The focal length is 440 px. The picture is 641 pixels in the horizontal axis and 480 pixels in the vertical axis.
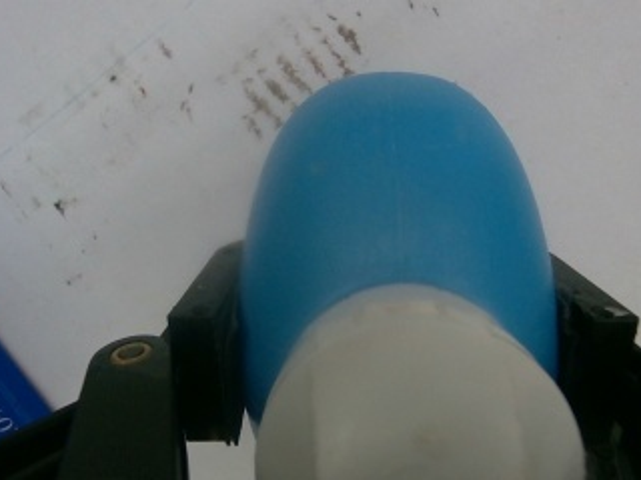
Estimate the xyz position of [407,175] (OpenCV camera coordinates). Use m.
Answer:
(0.016, -0.012, 0.078)

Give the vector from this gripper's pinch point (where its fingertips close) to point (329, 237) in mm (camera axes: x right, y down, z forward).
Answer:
(-12, -8, -37)

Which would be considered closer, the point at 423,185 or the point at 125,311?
the point at 423,185

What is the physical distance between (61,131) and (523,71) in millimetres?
244

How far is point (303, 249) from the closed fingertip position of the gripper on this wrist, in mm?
40

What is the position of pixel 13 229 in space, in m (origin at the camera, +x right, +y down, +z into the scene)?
(-0.172, -0.006, 0.248)

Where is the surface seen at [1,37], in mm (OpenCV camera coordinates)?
(-167, -107, 232)

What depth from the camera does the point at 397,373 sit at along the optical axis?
5.3cm

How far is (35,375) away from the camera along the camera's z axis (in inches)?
10.24

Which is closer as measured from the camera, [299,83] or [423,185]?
[423,185]

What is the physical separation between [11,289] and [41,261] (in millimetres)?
26

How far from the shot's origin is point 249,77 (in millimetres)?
225

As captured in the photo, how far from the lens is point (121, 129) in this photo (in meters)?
0.234

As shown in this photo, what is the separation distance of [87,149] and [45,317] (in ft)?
0.330

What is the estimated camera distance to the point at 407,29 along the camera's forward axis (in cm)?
21.5

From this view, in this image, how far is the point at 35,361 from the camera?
0.849ft

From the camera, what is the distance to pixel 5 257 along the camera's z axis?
251 millimetres

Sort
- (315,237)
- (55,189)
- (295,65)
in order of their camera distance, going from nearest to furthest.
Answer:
(315,237) < (295,65) < (55,189)

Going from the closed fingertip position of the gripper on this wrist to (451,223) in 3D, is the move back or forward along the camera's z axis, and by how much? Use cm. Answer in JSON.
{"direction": "back", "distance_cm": 3.8}

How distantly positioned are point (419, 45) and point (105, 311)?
0.733 feet

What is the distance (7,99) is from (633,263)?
1.132 feet

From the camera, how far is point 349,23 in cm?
21.7

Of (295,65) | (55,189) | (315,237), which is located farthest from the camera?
(55,189)

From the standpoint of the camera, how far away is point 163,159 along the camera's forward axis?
0.770 ft

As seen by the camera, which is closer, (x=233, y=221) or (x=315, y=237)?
(x=315, y=237)

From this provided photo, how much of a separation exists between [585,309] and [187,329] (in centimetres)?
6.9

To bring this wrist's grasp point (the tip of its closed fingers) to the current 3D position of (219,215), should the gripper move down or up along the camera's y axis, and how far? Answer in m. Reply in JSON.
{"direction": "up", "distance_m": 0.021}
